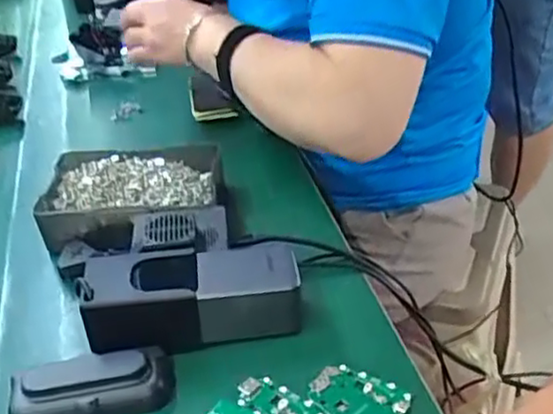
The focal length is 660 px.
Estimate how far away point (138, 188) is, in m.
0.608
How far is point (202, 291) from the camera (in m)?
0.469
